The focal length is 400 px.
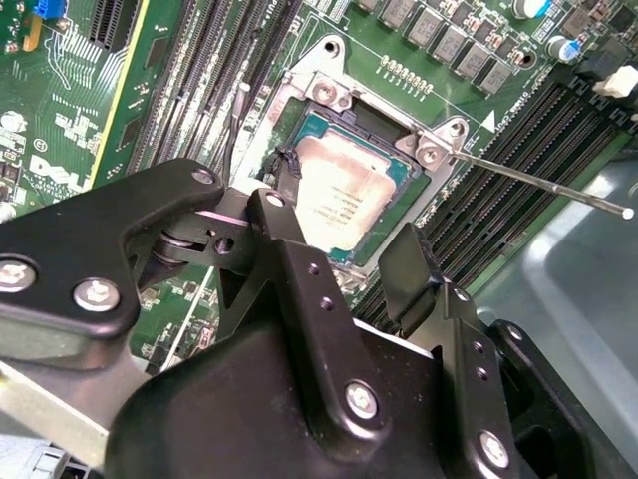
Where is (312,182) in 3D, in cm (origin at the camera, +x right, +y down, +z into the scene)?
(-0.2, -2.1, 15.6)

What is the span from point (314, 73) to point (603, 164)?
0.402 ft

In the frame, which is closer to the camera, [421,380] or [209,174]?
[421,380]

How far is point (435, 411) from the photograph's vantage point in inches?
3.12

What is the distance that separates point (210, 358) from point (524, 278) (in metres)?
0.155

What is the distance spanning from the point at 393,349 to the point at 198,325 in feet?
0.479

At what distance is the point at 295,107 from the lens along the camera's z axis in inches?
5.80

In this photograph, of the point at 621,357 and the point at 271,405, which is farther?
the point at 621,357

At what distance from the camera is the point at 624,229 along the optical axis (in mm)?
147

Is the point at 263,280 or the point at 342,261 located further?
the point at 342,261

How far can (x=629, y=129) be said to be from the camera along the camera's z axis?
0.139m

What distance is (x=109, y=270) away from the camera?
2.66 inches

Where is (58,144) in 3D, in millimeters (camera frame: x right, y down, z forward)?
(-104, -37, 156)

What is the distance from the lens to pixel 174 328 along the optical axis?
0.210m

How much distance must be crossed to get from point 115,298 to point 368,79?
0.115 metres

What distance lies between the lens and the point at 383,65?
14.0cm

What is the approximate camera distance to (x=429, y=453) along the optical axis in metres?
0.070
